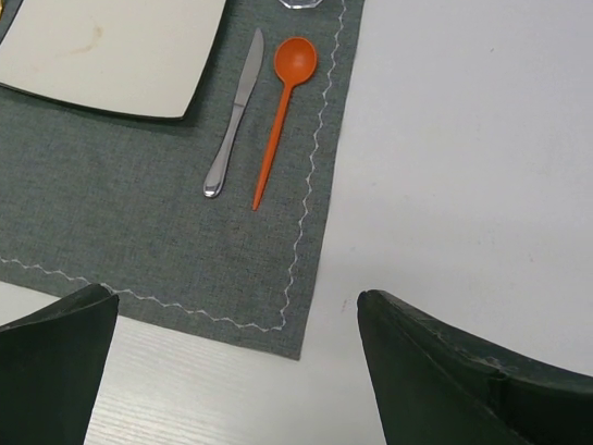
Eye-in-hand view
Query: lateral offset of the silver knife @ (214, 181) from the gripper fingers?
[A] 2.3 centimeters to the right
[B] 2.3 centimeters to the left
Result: B
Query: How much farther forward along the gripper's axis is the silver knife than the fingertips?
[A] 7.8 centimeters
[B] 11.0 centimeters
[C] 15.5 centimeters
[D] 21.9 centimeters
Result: D
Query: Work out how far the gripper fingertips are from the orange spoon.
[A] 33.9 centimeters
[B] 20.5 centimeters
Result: A
